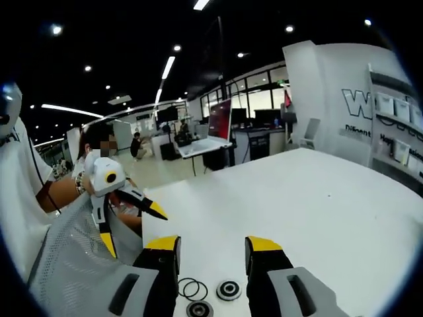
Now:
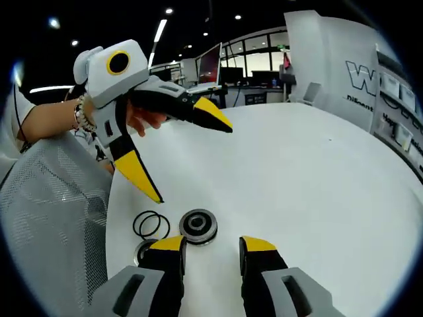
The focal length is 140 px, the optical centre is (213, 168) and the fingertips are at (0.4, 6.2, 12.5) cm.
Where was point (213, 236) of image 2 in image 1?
[240, 295]
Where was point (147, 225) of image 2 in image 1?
[189, 289]
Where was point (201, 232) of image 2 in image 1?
[232, 294]
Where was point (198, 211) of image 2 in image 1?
[230, 280]
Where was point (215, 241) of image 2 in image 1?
[240, 297]
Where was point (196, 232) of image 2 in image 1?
[229, 294]
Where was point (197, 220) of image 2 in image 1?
[230, 286]
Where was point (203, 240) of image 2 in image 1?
[233, 298]
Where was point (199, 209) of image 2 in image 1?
[230, 279]
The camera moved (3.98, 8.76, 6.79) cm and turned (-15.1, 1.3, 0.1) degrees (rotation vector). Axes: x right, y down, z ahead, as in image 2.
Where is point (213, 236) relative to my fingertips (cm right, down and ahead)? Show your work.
Match in image 1: (240, 295)
Lens distortion: too large to triangulate
Estimated depth ~ 14.0 cm
Right of the camera ~ 0.1 cm
Down from the camera ~ 7.4 cm
Offset = (right, down, depth) - fingertips = (0.1, 7.4, 14.0) - (0.4, 6.2, 12.5) = (-0.3, 1.2, 1.5) cm
Between the fingers? maybe
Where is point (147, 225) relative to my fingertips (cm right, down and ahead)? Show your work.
Match in image 1: (189, 289)
Lens distortion: noticeable, but triangulation still works here
Without the rotation = (189, 289) rotated by (15.1, -1.3, -0.1) degrees = (190, 236)
Disparity in x = 190 - 147 = 43 px
Pixels from centre = 190 - 213 = -23 px
Depth = (focal length * move right - pixels from centre * move ahead) / disparity = (140 * 3.98 - (-23) * 6.79) / 43 = (557.2 - (-156.17)) / 43 = 713.37 / 43 = 16.6 cm
Right of the camera ~ -9.0 cm
Down from the camera ~ 7.8 cm
Offset = (right, down, depth) - fingertips = (-9.0, 7.8, 16.6) - (0.4, 6.2, 12.5) = (-9.4, 1.6, 4.1) cm
Between the fingers? no
